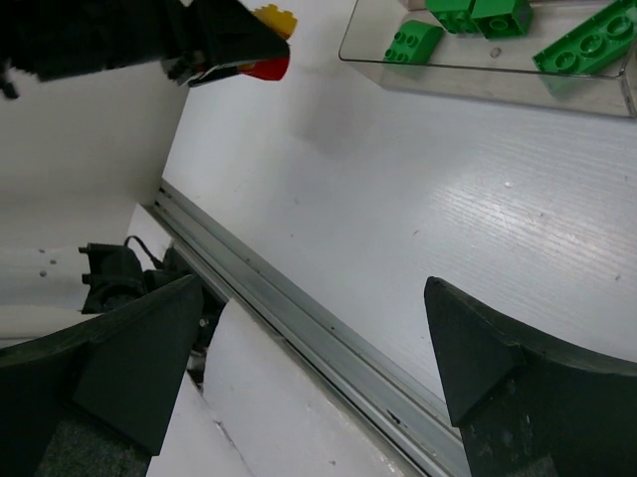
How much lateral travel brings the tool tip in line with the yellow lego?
0.038 m to the left.
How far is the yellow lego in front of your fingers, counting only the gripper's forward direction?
About 0.300 m.
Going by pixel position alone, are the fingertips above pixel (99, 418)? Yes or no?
Yes.
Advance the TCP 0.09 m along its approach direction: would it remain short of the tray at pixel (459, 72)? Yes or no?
Yes.
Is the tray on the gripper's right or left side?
Right.
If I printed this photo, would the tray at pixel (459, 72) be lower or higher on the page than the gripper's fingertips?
Higher.
